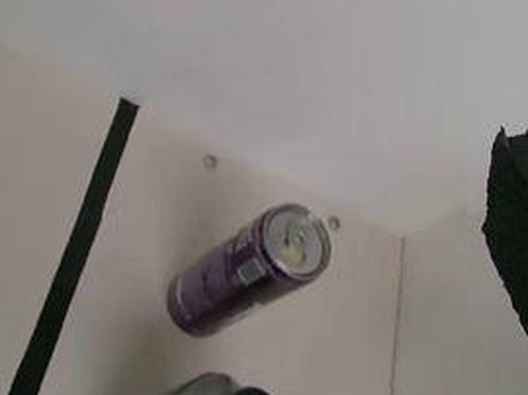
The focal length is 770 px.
> Let me know whether the purple can exceeds 70 mm in width.
a. No
b. Yes
a
> The purple can — depth?
a. 339 mm
b. 518 mm
c. 223 mm
d. 789 mm
b
